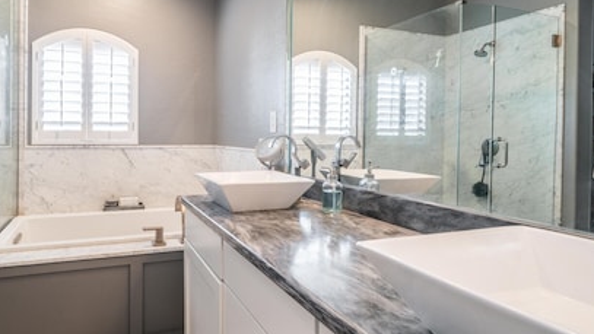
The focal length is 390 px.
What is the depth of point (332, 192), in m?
1.538
